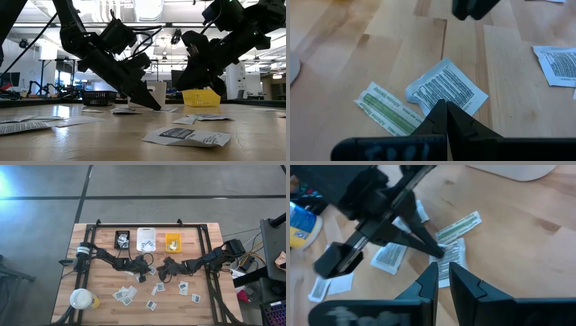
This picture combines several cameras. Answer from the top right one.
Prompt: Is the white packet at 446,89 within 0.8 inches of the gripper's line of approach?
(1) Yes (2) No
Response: 1

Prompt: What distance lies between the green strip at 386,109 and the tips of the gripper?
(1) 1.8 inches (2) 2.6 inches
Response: 1

